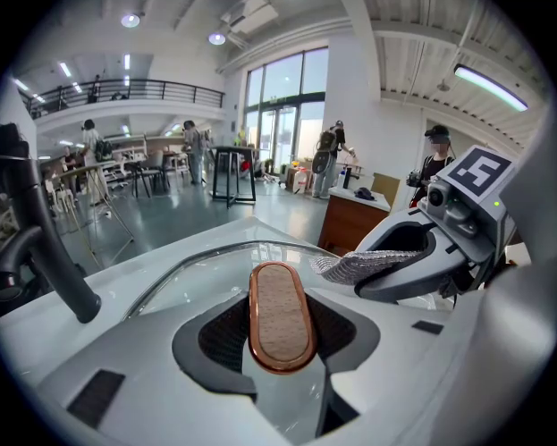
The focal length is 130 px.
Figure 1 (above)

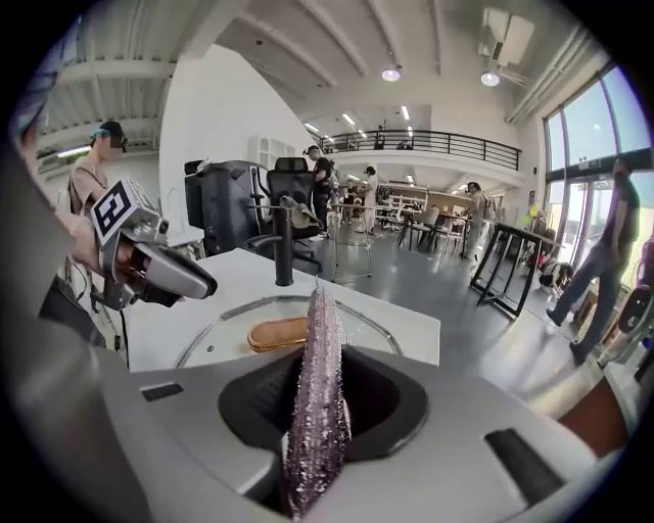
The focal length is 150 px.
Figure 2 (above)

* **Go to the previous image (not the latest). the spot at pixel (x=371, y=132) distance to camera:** 2.3 metres
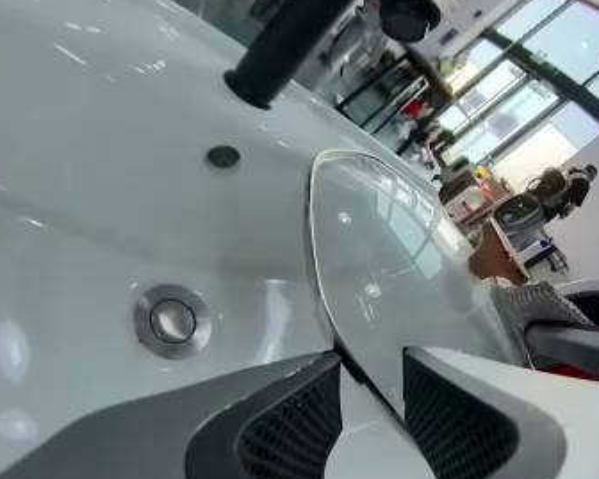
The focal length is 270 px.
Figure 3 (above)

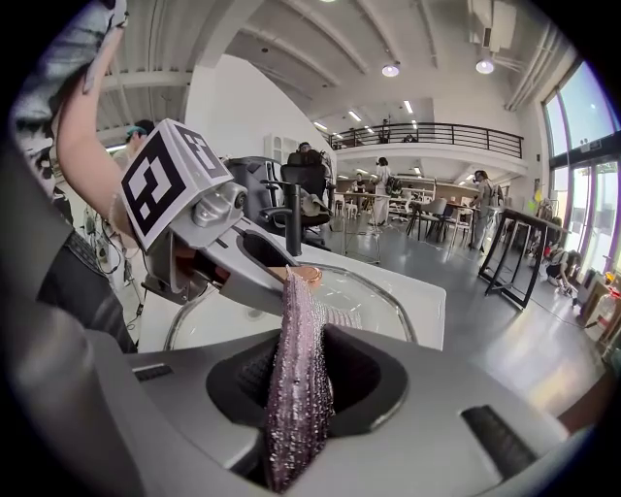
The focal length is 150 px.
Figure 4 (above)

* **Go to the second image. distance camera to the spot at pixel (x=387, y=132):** 4.1 metres
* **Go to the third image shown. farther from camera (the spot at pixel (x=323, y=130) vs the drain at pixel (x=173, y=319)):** The spot at pixel (x=323, y=130)
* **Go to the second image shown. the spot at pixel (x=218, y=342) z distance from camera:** 0.2 metres
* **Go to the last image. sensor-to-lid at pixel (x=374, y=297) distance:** 0.2 metres
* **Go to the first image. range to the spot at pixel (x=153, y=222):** 1.2 metres
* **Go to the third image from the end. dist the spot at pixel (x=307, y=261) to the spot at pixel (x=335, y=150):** 5.2 metres
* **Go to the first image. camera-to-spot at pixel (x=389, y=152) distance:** 2.2 metres
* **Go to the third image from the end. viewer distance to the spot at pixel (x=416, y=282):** 1.5 metres
